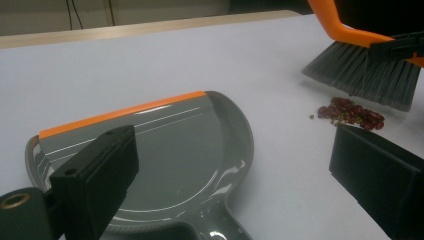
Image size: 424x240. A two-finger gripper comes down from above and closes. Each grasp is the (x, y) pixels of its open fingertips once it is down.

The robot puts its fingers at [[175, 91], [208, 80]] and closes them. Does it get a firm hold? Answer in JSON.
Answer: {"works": false, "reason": "misses"}

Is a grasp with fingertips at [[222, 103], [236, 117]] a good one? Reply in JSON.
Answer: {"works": false, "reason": "too_narrow"}

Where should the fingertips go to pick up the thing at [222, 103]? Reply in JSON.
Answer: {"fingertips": [[208, 112], [244, 105]]}

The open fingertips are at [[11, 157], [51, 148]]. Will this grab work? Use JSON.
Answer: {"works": true}

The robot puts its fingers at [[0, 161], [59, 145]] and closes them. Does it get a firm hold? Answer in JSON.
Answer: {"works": true}

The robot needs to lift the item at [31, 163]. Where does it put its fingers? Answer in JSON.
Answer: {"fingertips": [[12, 156], [50, 147]]}

